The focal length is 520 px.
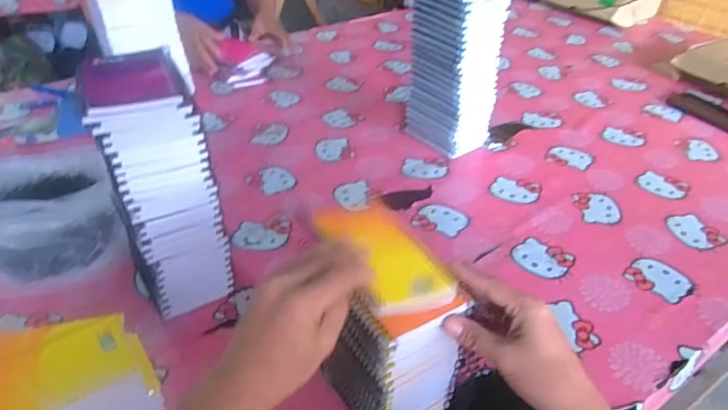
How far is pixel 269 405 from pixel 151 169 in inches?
11.28

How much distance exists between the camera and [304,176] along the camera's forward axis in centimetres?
91.3

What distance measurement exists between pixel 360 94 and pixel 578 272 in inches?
26.09

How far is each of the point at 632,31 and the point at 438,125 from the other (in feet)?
3.370

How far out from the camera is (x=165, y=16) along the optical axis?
1.072 meters

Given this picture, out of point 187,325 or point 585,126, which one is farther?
point 585,126

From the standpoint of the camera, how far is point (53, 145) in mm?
992

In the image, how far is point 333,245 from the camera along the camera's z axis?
0.434 metres

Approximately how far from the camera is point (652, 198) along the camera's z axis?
874 mm

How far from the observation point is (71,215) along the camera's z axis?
2.124 ft

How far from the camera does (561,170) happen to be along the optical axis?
0.937 m

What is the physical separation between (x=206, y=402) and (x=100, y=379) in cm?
14.8

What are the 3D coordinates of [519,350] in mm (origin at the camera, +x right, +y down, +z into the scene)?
(121, 113, 403)

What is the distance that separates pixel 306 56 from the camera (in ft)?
4.446

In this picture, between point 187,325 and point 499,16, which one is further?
point 499,16

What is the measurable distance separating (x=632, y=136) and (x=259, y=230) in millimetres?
752

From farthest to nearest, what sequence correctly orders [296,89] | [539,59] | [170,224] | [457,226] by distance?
[539,59], [296,89], [457,226], [170,224]

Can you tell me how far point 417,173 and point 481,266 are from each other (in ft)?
0.830

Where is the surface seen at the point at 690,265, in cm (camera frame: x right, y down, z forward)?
(46.7, 8.7, 73.8)

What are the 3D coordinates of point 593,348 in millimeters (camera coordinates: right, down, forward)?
(275, 171, 618)

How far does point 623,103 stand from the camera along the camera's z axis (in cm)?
117.8

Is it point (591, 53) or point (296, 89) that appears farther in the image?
point (591, 53)

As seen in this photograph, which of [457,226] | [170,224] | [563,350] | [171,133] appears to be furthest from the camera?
[457,226]
